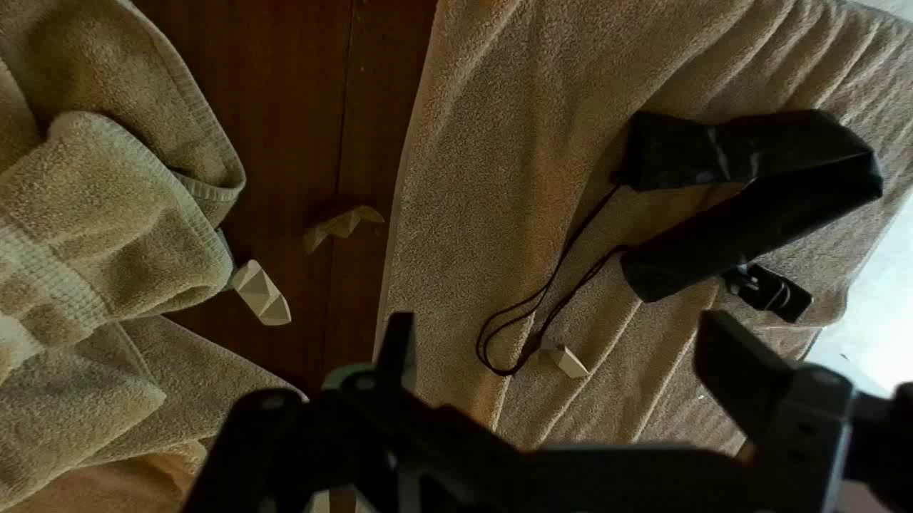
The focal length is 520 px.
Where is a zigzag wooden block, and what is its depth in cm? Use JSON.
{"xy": [344, 226], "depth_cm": 46.9}
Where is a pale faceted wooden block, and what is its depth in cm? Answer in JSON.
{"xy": [264, 293], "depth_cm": 48.4}
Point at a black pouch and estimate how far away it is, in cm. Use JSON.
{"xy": [756, 192], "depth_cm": 55.9}
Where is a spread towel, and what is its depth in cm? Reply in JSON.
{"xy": [492, 177], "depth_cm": 49.9}
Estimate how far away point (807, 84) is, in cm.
52.8
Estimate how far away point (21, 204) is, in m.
0.319
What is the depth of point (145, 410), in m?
0.463
